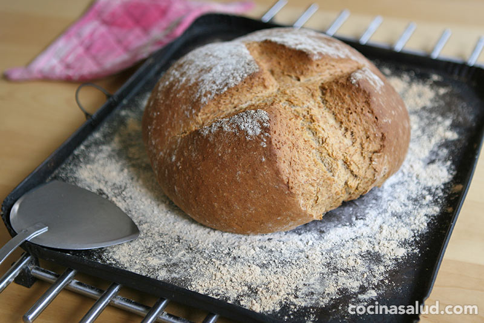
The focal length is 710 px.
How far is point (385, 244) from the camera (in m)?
0.589
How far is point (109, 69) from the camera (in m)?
0.784
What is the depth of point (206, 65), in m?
0.629
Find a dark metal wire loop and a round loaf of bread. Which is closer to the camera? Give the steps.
Dark metal wire loop: at (95, 86), depth ~ 72.8 cm
Round loaf of bread: at (273, 129), depth ~ 56.6 cm
Comparison: 56.6 < 72.8
Closer to the camera: round loaf of bread
